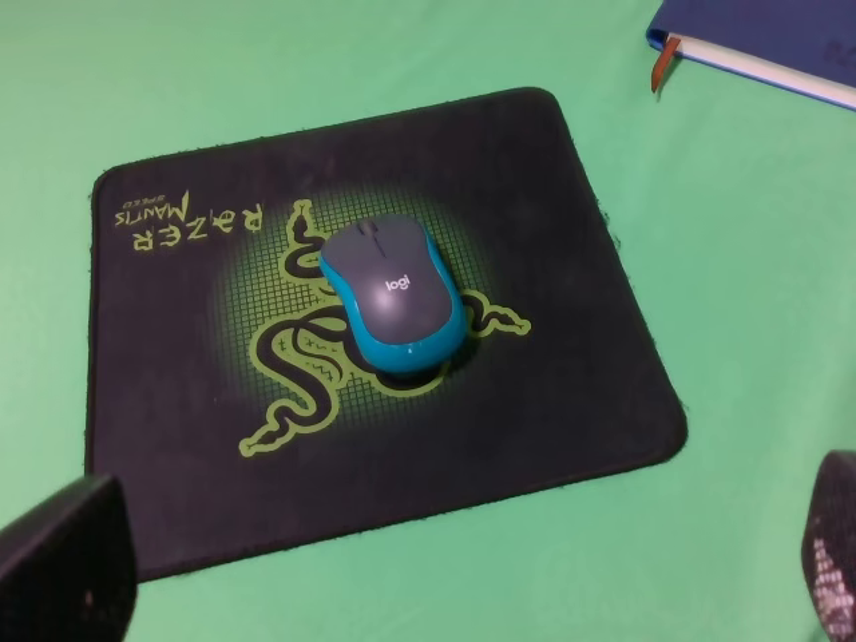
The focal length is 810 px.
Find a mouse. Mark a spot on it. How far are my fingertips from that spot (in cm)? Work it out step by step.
Where the fingertips would meet: at (457, 523), depth ~ 12.4 cm
Mouse: at (381, 264), depth ~ 37.3 cm
Ahead = object depth - fingertip depth = 37.3 - 12.4 = 24.9 cm
Right of the fingertips ~ -2.8 cm
Down from the fingertips ~ -5.9 cm
Total distance = sqrt(ahead**2 + right**2 + down**2) = sqrt(24.9**2 + (-2.8)**2 + (-5.9)**2) = 25.7 cm
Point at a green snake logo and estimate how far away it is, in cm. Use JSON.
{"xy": [304, 348], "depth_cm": 39.1}
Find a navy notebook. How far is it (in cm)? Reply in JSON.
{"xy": [795, 46], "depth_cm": 45.6}
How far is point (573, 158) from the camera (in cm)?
44.4
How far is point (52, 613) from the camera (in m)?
0.086
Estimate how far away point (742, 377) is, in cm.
37.2
